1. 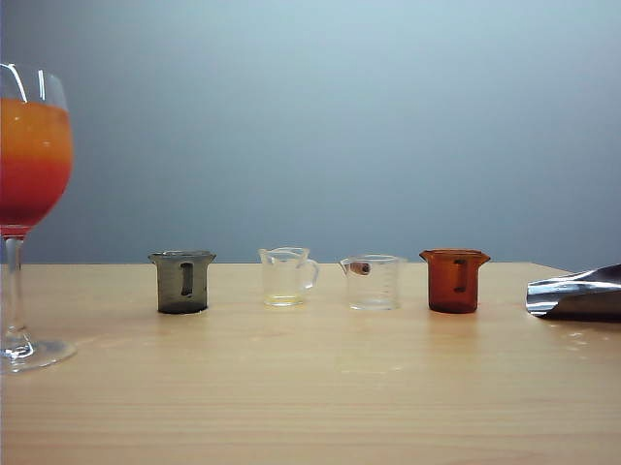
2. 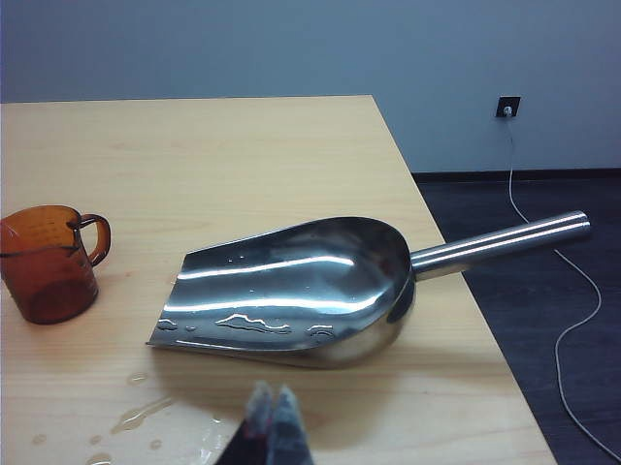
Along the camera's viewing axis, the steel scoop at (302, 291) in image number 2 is 29.8 cm out.
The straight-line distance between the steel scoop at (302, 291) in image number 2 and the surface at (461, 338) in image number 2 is 10.7 cm.
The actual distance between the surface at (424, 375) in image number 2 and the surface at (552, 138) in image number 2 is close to 204.9 cm.
